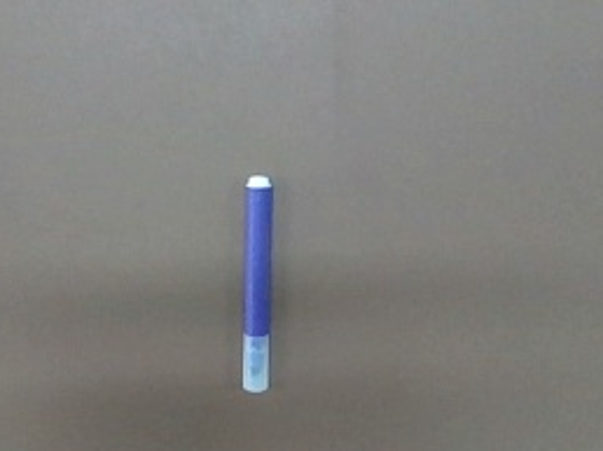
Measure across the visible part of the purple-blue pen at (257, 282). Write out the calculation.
Real size: about 13.5 cm
Edge pixels: (255, 391), (259, 176)
Size in the image = sqrt((259 - 255)^2 + (391 - 176)^2) = 215 px
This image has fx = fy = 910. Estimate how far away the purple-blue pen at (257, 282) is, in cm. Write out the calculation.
Depth = focal length * real size / size in the image = 910 * 13.5 / 215 = 57.1 cm
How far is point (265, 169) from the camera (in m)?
0.549
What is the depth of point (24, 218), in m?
0.563
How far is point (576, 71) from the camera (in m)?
0.527
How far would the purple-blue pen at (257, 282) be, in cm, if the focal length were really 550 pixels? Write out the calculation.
Depth = focal length * real size / size in the image = 550 * 13.5 / 215 = 34.5 cm
